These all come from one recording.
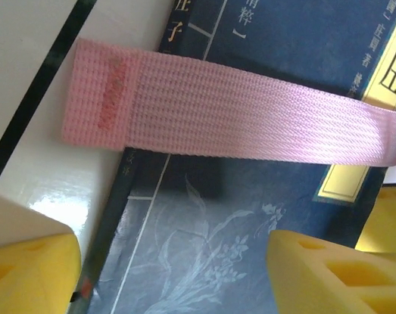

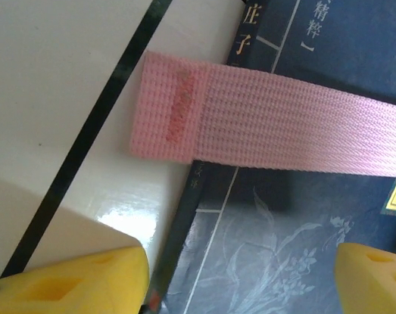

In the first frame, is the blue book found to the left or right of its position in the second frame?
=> left
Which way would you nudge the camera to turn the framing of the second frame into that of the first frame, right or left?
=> right
